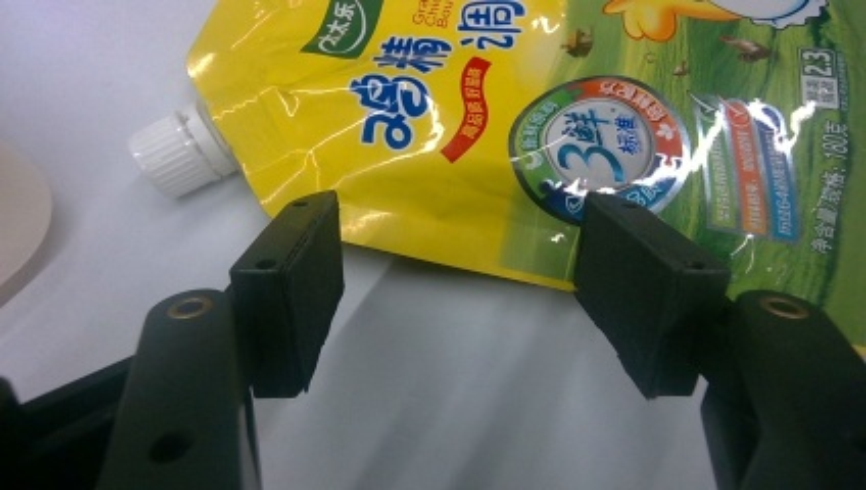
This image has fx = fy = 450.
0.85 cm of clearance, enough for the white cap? no
